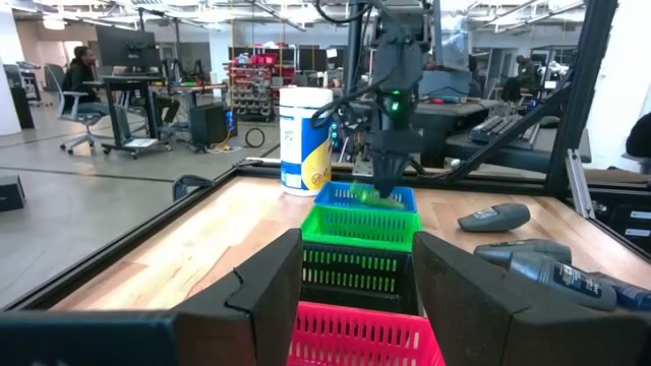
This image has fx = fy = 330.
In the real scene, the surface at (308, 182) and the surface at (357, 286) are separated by 0.31 metres, point to point.
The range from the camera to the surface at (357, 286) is 0.39 metres.
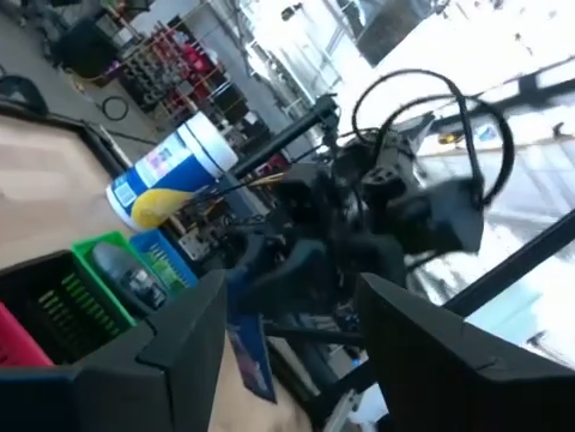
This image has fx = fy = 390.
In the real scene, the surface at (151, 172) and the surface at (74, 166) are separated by 0.12 metres, point to point.
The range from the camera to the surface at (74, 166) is 0.58 metres.
